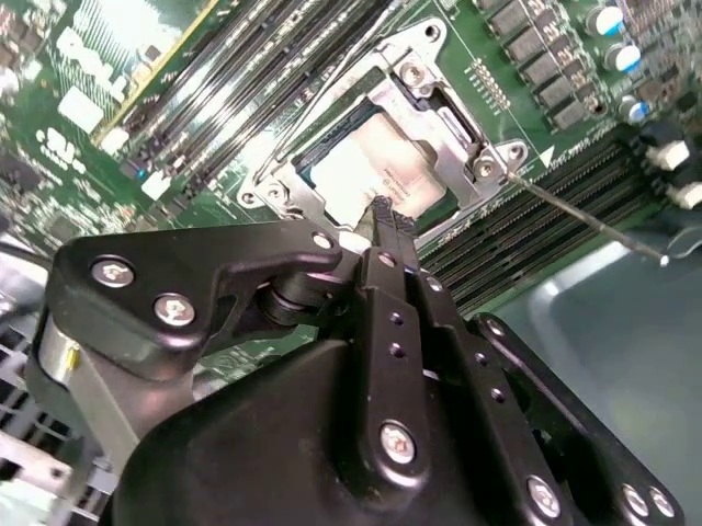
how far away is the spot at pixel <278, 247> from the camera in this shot 0.100 m
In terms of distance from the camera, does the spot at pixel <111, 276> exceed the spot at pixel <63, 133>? no
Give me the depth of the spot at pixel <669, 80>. 0.155 m
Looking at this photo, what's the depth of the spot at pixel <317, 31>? 0.146 m
